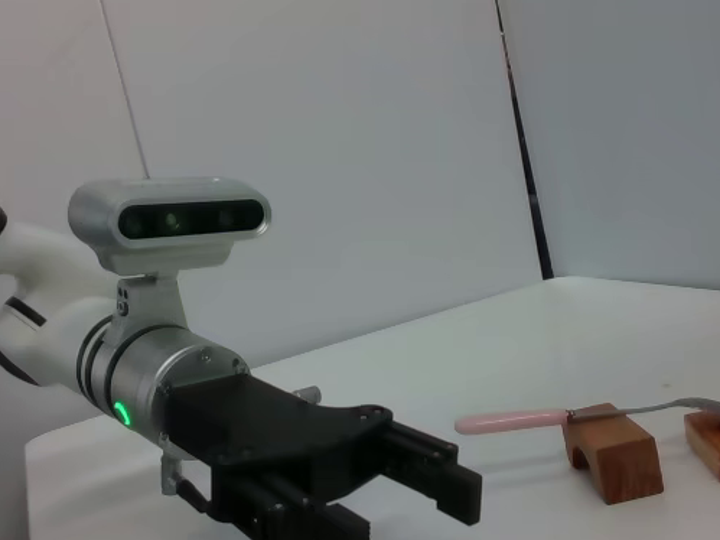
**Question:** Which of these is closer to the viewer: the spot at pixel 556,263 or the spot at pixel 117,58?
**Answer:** The spot at pixel 556,263 and the spot at pixel 117,58 differ in depth, and the closer of them is the spot at pixel 117,58.

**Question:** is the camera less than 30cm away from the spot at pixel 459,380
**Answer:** No

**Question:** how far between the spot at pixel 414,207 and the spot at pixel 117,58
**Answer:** Measured point to point, the spot at pixel 414,207 and the spot at pixel 117,58 are 34.0cm apart.

